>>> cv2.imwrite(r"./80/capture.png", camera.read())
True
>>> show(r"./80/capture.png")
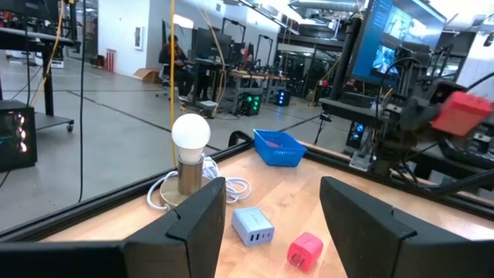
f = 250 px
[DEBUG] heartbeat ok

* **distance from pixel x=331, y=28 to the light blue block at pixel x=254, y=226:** 5557 millimetres
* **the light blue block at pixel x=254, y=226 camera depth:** 362 millimetres
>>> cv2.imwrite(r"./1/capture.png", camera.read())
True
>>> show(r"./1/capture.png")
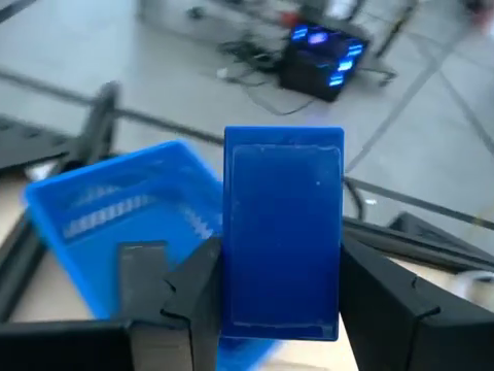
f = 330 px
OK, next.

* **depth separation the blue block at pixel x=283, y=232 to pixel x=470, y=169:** 2249 millimetres
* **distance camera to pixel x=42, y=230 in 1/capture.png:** 175 millimetres
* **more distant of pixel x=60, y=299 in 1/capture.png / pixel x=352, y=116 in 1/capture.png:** pixel x=352, y=116 in 1/capture.png
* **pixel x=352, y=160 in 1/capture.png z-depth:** 1903 millimetres
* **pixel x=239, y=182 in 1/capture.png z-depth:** 94 millimetres
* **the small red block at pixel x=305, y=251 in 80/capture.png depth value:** 325 millimetres
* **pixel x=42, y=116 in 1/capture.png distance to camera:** 1452 millimetres
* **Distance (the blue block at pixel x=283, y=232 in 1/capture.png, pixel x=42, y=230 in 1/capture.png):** 145 millimetres
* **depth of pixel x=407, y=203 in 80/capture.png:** 602 millimetres
